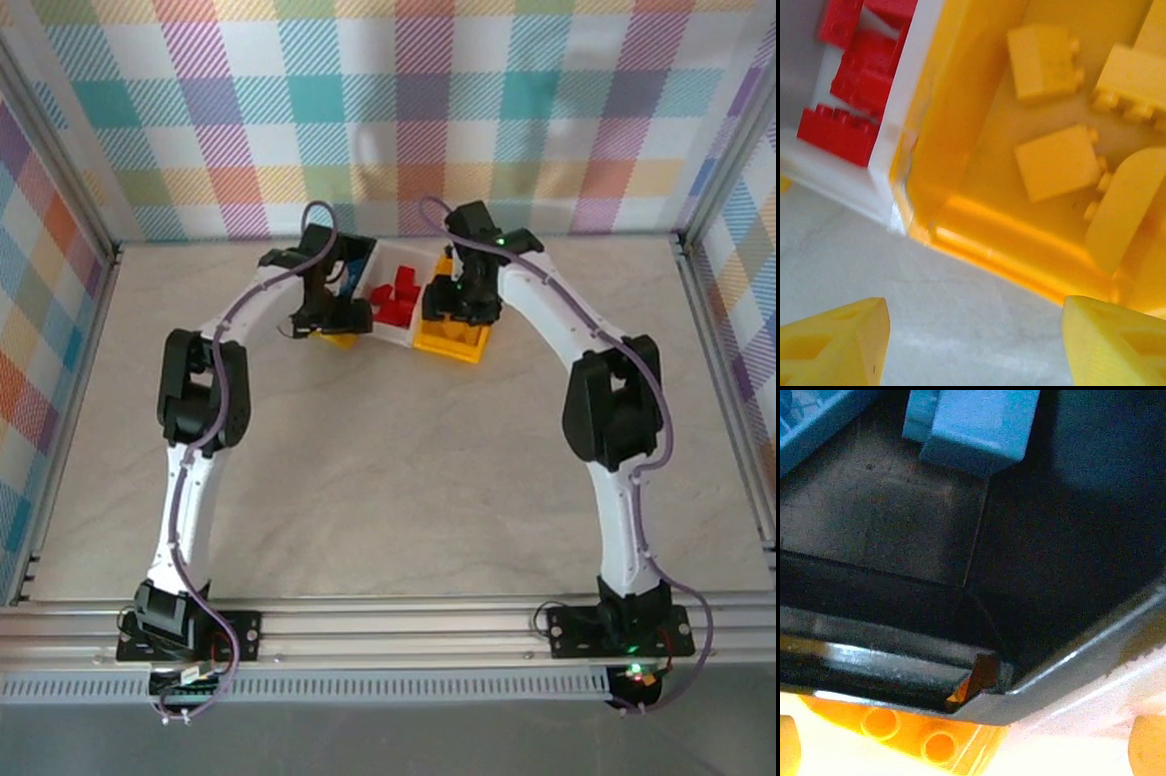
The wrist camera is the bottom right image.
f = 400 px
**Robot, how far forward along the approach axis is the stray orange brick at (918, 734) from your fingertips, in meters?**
0.011 meters.

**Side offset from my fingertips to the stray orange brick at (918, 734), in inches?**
0.5 inches left.

